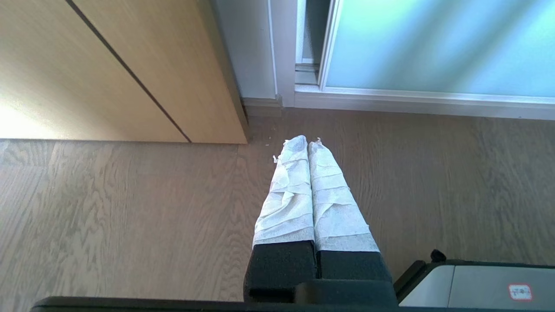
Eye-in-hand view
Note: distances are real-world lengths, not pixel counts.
Point (34, 147) lies at a distance from point (353, 62) of about 0.86 m.
In camera coordinates, point (369, 33) has a depth of 0.55 m.
Point (34, 147) has a depth from the camera of 0.76 m.
Measured point to point, point (369, 33) and point (65, 27) are 0.50 m apart.
The distance between the camera and point (246, 160) comes out to 0.74 m.
The distance between the camera and point (65, 27) comes out to 0.37 m.
The Euclidean distance from point (246, 160) to point (38, 126) measures 0.51 m.
The estimated depth of point (38, 126) from the camera is 0.68 m.
